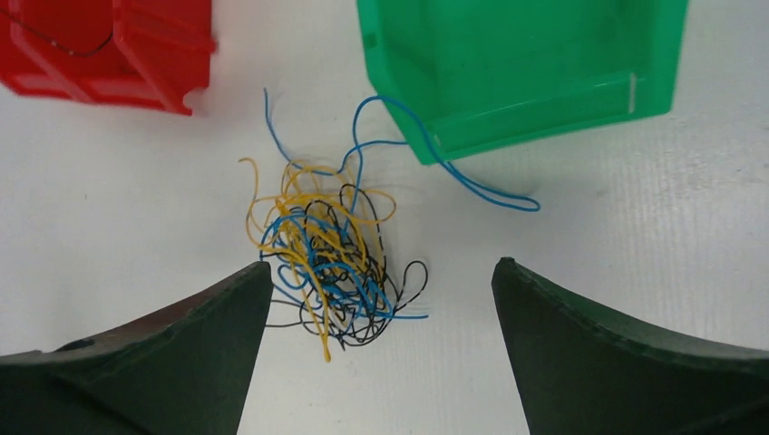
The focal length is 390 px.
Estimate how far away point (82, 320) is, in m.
0.45
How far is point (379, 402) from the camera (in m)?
0.29
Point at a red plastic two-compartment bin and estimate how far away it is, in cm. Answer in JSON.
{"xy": [97, 52], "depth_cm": 33.0}
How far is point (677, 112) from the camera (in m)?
0.20
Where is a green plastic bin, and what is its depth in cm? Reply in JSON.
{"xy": [513, 72], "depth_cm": 22.4}
